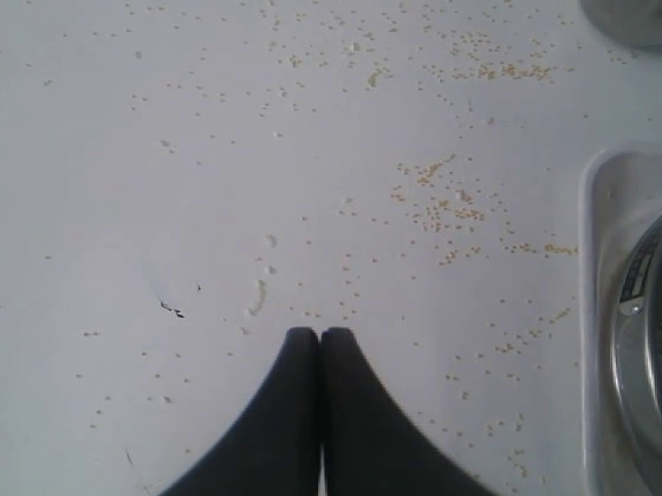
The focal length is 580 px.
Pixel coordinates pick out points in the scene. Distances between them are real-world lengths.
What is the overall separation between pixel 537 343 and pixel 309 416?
237mm

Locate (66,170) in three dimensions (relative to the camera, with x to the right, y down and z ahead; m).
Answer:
(-0.141, -0.041, 0.305)

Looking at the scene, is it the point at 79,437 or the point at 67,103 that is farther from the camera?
the point at 67,103

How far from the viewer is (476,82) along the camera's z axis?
0.329m

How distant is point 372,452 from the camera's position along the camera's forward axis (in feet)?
0.247

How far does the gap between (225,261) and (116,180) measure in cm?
7.4

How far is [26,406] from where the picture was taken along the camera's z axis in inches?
10.91

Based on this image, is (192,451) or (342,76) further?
(342,76)

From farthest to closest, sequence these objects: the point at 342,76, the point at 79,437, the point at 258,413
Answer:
the point at 342,76 > the point at 79,437 > the point at 258,413

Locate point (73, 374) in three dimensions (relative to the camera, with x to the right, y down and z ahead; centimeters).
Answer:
(-12.4, 6.1, 28.2)

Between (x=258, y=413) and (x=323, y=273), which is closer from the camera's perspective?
(x=258, y=413)

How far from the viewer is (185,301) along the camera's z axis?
29.2cm

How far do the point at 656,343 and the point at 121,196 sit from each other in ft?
0.854

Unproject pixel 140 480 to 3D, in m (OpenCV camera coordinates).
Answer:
(-0.088, 0.106, 0.273)

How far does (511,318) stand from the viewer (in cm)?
29.9

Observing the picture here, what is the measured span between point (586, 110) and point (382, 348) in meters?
0.176

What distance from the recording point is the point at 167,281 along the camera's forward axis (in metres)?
0.294

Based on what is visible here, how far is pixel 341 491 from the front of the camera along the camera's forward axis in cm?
6.8

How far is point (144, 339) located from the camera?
287 mm

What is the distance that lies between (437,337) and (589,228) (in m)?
0.099

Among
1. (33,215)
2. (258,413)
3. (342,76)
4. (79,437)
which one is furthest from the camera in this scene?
(342,76)

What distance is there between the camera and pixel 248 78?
32.3cm

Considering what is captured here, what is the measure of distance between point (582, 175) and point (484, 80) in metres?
0.074
